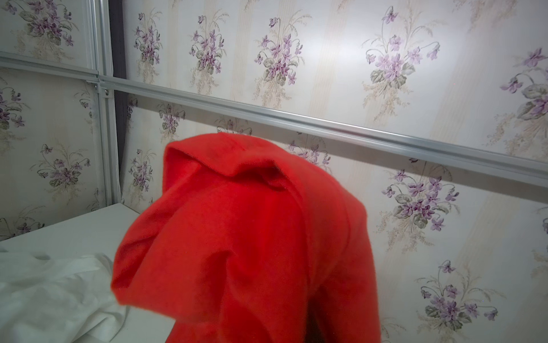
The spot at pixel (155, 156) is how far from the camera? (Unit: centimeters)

64.2 centimeters

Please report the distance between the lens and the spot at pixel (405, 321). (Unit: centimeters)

40.1 centimeters

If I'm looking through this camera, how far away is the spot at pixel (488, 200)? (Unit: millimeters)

323 millimeters

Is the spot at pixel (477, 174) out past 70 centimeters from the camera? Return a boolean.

False

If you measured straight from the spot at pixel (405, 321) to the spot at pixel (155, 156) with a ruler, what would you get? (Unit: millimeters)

791 millimeters

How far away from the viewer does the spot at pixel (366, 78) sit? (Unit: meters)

0.373 meters

